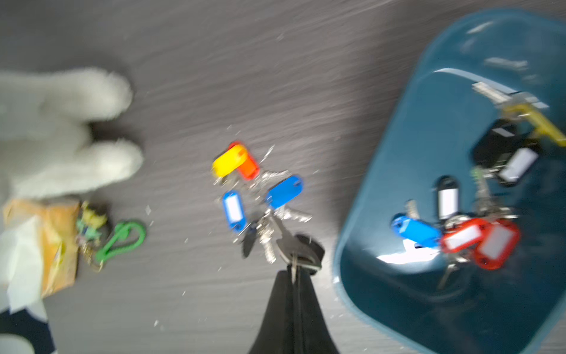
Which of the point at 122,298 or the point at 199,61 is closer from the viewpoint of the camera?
the point at 199,61

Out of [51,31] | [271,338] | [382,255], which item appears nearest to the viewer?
[271,338]

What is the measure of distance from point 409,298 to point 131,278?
0.368 m

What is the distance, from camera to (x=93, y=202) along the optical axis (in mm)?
298

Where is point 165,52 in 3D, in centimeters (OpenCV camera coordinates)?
(-14.8, -14.7, 24.9)

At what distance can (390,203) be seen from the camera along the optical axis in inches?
8.51

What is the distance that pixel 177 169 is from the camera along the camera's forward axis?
266 millimetres

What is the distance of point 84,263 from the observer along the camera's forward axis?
316 mm

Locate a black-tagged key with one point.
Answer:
(302, 250)

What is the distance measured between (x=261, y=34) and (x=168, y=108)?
145 mm

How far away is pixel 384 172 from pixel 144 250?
0.333m

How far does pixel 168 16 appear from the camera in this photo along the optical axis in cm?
24.3

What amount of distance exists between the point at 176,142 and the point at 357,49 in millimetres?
239

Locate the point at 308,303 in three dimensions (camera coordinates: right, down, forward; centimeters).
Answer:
(0.9, 4.2, 7.1)

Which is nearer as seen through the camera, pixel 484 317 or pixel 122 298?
pixel 484 317

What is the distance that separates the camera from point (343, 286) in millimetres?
176

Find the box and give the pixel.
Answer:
(378,171)

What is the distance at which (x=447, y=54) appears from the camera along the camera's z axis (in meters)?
0.176

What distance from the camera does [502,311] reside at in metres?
0.181
